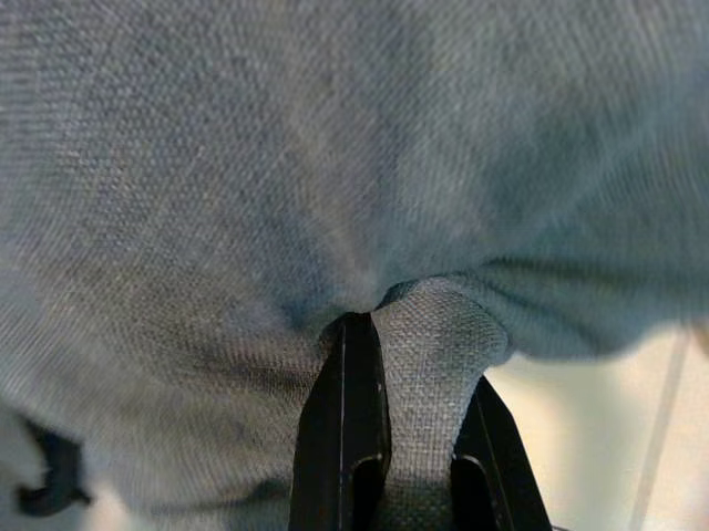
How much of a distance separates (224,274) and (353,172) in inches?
1.02

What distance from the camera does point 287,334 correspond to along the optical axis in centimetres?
8.6

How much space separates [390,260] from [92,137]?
0.047m

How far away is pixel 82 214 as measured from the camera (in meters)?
0.063

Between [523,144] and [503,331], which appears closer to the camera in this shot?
[523,144]

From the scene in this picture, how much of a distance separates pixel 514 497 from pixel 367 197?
48 millimetres

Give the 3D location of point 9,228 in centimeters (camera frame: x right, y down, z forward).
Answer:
(-5.0, -0.5, 6.4)

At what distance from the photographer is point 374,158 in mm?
60

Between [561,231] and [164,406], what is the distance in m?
0.084

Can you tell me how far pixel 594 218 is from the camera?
75 millimetres

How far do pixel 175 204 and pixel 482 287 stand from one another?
0.055 meters

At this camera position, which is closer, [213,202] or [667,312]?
[213,202]

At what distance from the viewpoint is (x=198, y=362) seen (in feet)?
0.274

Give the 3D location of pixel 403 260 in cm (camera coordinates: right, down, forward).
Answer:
(0.8, 0.0, 7.8)

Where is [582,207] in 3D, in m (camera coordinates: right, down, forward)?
(0.037, -0.009, 0.072)

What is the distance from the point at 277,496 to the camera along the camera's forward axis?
10.4 centimetres

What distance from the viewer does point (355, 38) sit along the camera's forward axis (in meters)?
0.054

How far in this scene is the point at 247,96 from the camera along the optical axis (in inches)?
2.24

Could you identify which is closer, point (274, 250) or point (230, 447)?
point (274, 250)

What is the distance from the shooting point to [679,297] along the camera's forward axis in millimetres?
85
